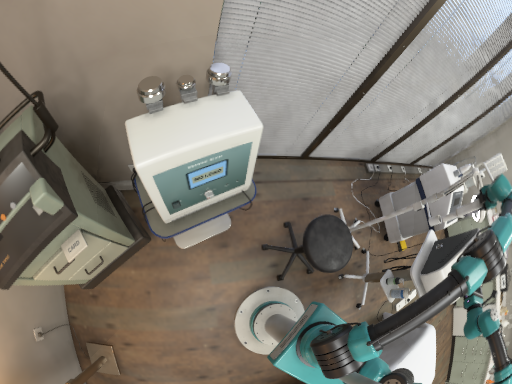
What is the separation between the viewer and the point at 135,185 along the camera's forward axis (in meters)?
0.721

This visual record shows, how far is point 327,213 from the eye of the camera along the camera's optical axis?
68.44 inches

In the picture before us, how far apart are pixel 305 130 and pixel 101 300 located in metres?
1.988

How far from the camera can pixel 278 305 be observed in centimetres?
121.6

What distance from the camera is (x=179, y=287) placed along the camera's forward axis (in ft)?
4.006

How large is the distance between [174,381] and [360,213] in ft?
7.253

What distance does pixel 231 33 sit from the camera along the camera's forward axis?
2.202ft

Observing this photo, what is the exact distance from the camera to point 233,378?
1.040m

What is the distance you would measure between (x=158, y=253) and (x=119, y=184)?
0.580 m

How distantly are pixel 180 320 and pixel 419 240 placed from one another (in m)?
2.805

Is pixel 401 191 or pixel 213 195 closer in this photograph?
pixel 213 195

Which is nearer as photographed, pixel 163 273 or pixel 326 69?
pixel 326 69

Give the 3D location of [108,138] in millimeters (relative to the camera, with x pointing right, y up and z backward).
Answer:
(-736, 267, -800)

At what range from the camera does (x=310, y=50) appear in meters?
0.788

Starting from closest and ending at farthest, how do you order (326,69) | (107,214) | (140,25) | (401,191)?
(140,25) < (107,214) < (326,69) < (401,191)

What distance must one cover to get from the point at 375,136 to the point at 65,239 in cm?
223.9

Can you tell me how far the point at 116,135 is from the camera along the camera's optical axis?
800mm

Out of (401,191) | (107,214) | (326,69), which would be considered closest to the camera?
(107,214)

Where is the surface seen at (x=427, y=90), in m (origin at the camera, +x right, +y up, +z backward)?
(1.300, 0.769, -1.005)

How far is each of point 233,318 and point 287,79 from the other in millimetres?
1555

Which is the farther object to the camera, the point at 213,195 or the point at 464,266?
the point at 213,195

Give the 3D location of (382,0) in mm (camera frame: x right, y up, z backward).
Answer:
(552, 836, -469)

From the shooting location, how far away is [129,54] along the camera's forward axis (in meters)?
0.453
